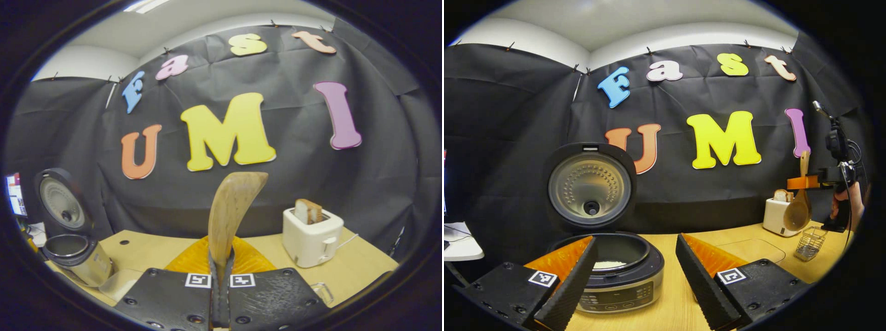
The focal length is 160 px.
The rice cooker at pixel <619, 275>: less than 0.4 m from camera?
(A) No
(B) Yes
B
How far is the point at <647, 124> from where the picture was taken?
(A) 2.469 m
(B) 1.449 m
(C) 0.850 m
C
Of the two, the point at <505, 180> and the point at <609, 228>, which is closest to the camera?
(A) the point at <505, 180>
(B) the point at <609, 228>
B
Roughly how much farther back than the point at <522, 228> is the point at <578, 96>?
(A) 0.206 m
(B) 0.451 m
B
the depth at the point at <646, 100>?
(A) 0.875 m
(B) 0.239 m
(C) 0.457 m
A
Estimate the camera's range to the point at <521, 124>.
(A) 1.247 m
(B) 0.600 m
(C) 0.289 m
B
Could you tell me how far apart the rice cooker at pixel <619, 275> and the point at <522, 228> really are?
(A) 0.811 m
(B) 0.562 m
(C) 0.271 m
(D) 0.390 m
A
